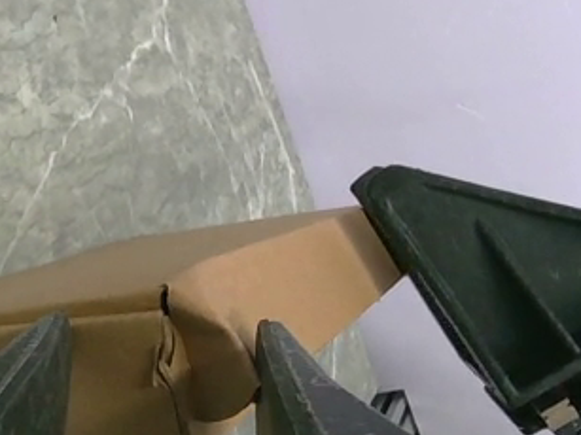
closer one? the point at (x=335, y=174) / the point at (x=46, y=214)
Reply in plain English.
Of the point at (x=335, y=174) and the point at (x=46, y=214), nearest the camera position is the point at (x=46, y=214).
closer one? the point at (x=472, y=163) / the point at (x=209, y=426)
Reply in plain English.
Of the point at (x=472, y=163) and the point at (x=209, y=426), nearest the camera position is the point at (x=209, y=426).
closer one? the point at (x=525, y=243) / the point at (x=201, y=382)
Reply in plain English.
Of the point at (x=525, y=243) and the point at (x=201, y=382), nearest the camera position is the point at (x=201, y=382).
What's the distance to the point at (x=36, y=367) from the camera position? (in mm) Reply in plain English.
The depth at the point at (x=36, y=367) is 109 millimeters.
